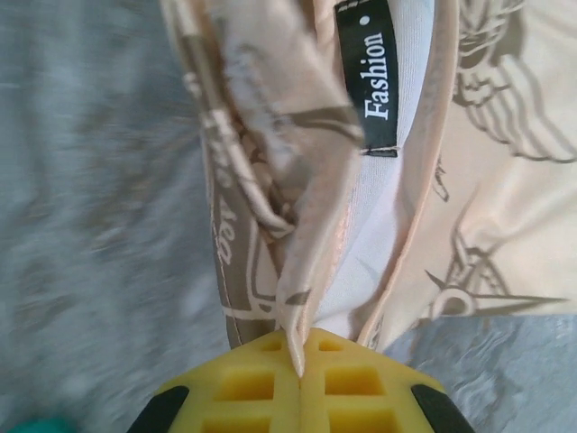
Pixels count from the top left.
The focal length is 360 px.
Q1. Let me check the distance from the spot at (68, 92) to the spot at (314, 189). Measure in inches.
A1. About 9.2 inches apart.

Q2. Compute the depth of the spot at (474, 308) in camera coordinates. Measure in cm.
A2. The depth is 18.7 centimeters.

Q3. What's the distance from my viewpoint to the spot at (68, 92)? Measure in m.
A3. I'd estimate 0.238 meters.

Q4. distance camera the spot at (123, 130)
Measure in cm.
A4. 23.3 centimeters or so.

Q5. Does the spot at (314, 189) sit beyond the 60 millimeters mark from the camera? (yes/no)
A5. yes

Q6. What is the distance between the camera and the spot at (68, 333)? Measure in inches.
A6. That's 9.5 inches.

